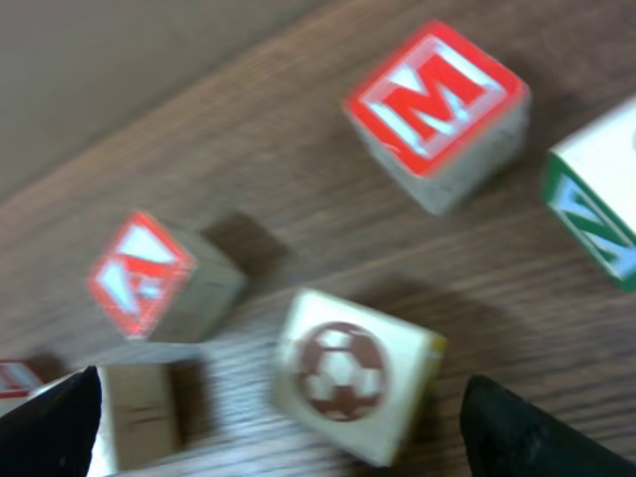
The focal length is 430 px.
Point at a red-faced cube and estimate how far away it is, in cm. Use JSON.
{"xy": [166, 282], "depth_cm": 12.0}
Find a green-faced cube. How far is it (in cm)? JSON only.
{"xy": [627, 170], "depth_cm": 7.9}
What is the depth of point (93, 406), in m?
0.092
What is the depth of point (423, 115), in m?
0.099
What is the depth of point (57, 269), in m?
0.188
